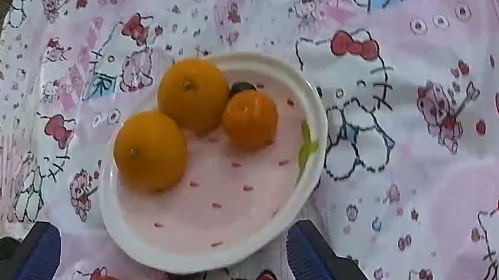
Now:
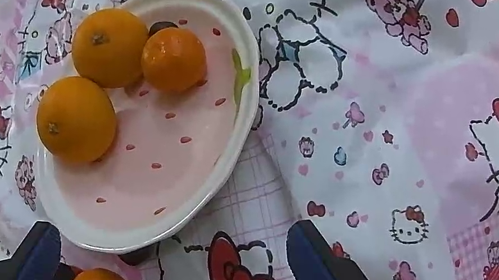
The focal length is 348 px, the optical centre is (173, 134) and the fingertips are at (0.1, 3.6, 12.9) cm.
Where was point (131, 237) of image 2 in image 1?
[184, 262]
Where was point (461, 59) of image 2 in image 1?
[481, 161]
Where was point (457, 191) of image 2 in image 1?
[460, 263]
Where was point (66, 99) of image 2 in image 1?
[148, 130]
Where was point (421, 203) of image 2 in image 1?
[432, 268]
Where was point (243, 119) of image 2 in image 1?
[306, 183]
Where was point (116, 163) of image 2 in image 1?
[178, 195]
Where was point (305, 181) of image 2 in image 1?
[347, 239]
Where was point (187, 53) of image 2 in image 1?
[264, 116]
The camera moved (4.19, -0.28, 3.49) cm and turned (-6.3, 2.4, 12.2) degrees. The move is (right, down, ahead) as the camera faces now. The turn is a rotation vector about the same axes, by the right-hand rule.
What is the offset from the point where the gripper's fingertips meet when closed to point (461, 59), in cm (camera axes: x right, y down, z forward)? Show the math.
In image 1: (481, 161)
Lens distortion: too large to triangulate
Estimated depth: about 13.5 cm
Right of the camera: about 15.4 cm
Down from the camera: about -4.1 cm
From the fingertips = (right, down, depth) - fingertips = (15.4, -4.1, 13.5) - (0.1, 3.6, 12.9) = (15.3, -7.7, 0.6) cm
Between the fingers? no
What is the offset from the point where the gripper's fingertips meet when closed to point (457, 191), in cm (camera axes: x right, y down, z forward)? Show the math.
In image 1: (460, 263)
Lens distortion: too large to triangulate
Estimated depth: about 11.0 cm
Right of the camera: about 12.2 cm
Down from the camera: about 2.4 cm
From the fingertips = (right, down, depth) - fingertips = (12.2, 2.4, 11.0) - (0.1, 3.6, 12.9) = (12.1, -1.2, -1.9) cm
Between the fingers? no
